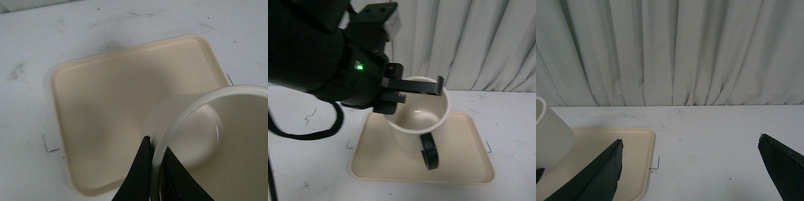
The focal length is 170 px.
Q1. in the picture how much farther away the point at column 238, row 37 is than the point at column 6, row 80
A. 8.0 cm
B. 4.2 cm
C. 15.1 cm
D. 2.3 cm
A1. A

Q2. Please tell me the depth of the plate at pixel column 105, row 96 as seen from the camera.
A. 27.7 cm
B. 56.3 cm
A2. A

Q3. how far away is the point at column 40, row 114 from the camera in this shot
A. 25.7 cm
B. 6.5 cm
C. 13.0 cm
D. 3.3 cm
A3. A

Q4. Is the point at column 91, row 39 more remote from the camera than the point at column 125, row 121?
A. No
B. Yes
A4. B

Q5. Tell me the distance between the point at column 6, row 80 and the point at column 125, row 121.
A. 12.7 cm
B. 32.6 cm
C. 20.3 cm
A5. C

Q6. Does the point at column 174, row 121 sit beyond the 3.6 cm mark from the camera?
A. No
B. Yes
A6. B

